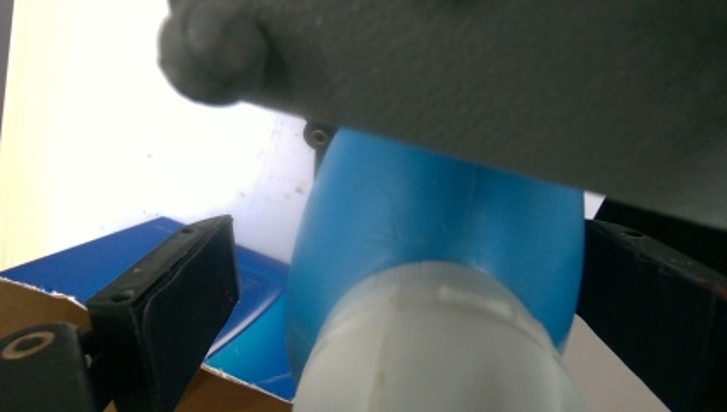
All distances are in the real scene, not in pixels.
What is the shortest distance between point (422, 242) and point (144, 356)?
53 millimetres

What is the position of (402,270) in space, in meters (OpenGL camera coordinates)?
(0.007, -0.012, -0.067)

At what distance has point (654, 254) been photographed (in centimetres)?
7.5

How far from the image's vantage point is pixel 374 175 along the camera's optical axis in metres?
0.08

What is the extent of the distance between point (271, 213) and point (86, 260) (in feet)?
0.50

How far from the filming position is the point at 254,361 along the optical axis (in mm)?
233

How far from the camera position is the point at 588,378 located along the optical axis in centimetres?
37.0

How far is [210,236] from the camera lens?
0.09 m

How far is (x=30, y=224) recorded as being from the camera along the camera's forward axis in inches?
16.29

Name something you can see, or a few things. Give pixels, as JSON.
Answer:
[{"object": "white cap", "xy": [429, 342]}]

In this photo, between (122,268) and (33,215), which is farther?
(33,215)

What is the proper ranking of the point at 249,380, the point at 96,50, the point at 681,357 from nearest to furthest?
the point at 681,357 < the point at 249,380 < the point at 96,50

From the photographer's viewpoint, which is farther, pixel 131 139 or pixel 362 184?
pixel 131 139

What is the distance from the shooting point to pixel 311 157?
1.145ft

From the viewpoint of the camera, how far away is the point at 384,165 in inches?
3.01

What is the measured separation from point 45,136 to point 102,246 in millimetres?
185

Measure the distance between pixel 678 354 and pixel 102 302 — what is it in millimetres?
103

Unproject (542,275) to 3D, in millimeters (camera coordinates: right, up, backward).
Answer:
(36, -14, -73)
